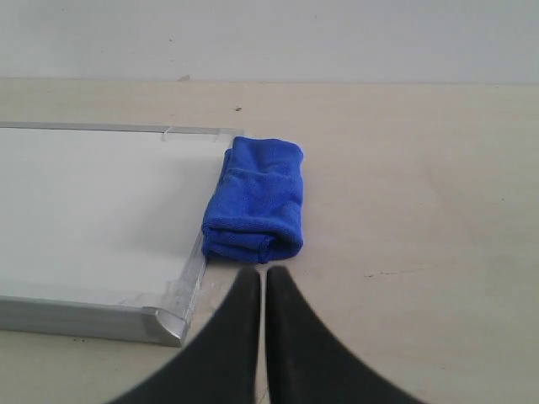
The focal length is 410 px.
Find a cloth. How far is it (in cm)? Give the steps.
Location: (255, 201)
Opposite edges: (211, 197), (302, 203)
Size in the image = sqrt((302 - 211)^2 + (203 - 197)^2) = 91 px
Actual size ≈ 9.0 cm
Distance = focal length * actual size / size in the image = 410 * 9.0 / 91 = 40.5 cm
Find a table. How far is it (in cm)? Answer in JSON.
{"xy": [420, 168], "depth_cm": 46.0}
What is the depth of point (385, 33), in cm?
59.6
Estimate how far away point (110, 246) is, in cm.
37.6
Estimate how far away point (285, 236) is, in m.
0.35
